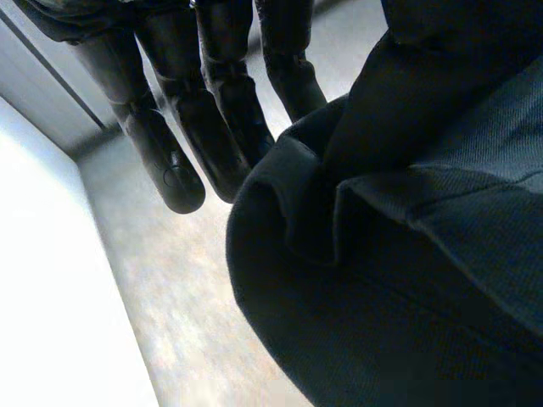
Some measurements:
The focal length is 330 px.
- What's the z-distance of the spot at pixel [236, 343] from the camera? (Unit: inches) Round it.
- ~33in
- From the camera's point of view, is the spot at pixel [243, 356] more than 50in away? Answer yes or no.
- no
